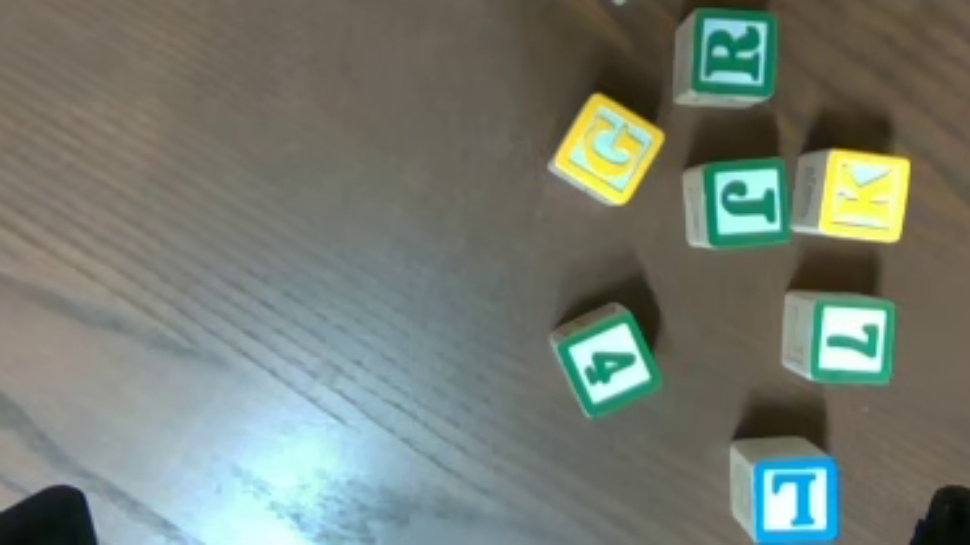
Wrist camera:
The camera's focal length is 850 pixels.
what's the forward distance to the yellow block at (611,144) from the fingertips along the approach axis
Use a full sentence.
The remaining forward travel before the fingers are even with the yellow block at (611,144) is 21 cm.
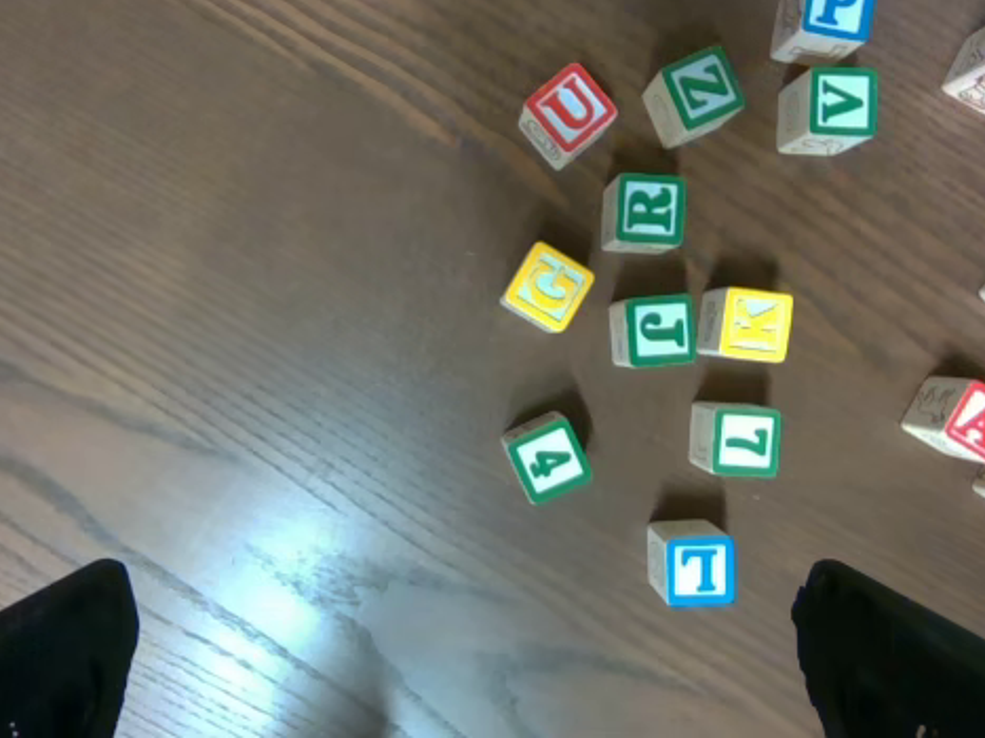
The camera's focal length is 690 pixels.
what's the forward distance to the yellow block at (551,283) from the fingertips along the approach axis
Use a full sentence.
The remaining forward travel before the fingers are even with the yellow block at (551,283) is 21 cm.
